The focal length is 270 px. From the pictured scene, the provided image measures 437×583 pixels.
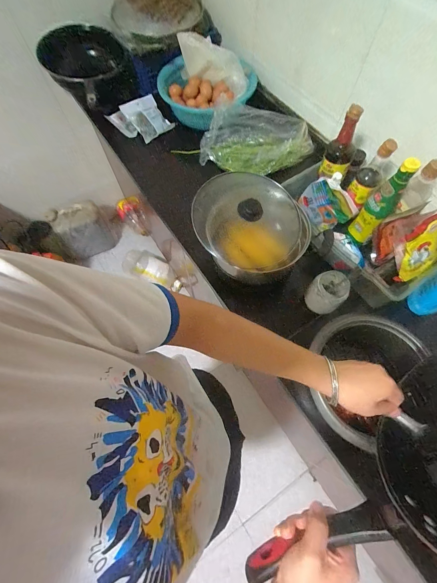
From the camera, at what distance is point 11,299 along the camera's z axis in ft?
0.622

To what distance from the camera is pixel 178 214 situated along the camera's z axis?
1.137m

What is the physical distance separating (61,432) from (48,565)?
0.250ft

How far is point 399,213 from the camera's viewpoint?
64.8 centimetres

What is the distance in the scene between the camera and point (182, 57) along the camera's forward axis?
36.50 inches

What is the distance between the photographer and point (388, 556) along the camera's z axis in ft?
3.311

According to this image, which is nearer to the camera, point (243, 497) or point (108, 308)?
point (108, 308)

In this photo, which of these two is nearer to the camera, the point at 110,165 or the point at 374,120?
the point at 374,120

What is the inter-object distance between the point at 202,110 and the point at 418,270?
2.565 ft

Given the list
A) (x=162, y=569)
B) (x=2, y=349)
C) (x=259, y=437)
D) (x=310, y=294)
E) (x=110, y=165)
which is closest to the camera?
(x=2, y=349)

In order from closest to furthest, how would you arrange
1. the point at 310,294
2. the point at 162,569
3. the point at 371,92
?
the point at 162,569, the point at 310,294, the point at 371,92

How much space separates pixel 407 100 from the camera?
2.561ft

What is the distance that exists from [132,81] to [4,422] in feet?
4.514

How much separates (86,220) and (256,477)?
4.996 feet

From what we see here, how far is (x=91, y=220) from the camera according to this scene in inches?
58.98

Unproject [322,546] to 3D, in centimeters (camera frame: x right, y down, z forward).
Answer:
(11.1, 27.4, 28.8)

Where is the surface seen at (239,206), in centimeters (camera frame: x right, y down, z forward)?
(4.6, -18.9, 59.6)

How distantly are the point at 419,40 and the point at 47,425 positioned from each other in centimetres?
105.8

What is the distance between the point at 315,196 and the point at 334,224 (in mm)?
101

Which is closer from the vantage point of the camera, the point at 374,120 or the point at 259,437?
the point at 374,120

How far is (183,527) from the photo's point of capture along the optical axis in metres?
0.303

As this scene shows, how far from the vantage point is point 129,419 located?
0.241 m

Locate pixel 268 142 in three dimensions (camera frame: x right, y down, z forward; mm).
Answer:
(168, -496, 894)
